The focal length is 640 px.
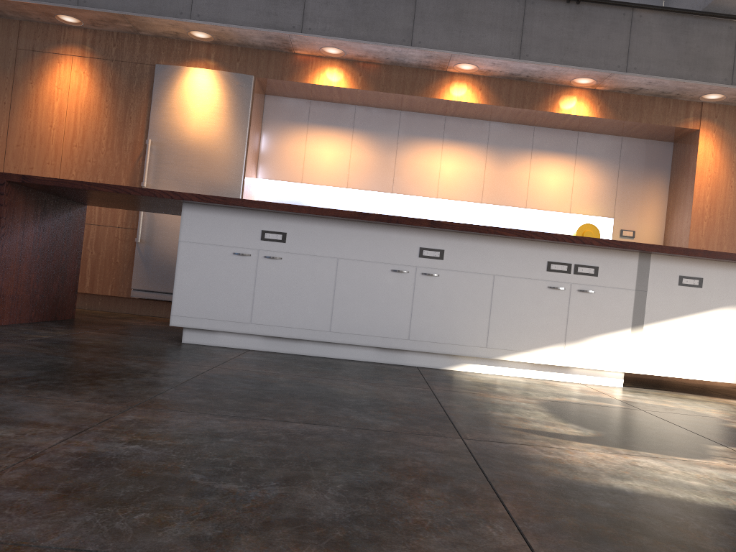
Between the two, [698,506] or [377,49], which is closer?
[698,506]

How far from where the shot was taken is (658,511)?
1561 millimetres

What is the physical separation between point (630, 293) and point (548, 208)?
9.25 feet

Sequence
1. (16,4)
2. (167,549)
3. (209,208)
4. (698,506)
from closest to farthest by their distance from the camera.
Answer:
(167,549) → (698,506) → (209,208) → (16,4)

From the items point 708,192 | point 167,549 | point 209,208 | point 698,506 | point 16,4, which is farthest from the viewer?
point 708,192

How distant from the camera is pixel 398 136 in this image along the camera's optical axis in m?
6.84

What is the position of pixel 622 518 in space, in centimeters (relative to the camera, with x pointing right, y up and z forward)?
(53, -53, 147)

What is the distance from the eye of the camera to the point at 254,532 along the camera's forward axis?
46.0 inches

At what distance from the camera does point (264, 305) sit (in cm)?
414

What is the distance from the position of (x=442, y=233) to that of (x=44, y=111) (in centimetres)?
440

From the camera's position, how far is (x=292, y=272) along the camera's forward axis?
4144 millimetres

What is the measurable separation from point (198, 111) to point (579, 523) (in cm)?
573

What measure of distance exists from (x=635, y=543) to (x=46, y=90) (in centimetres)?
666

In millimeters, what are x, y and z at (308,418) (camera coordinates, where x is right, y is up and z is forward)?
(-300, -448, 2214)

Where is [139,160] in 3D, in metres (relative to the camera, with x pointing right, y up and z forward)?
(-2.48, 1.26, 6.19)

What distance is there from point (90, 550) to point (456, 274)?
3328 mm

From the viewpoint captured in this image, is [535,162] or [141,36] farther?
[535,162]

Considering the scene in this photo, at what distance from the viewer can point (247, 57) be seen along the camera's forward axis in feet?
20.5

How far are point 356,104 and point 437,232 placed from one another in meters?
3.14

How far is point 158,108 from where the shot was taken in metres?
6.15

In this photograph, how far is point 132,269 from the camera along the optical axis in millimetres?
6183

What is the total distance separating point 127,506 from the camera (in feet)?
4.03

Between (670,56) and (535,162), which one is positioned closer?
(670,56)
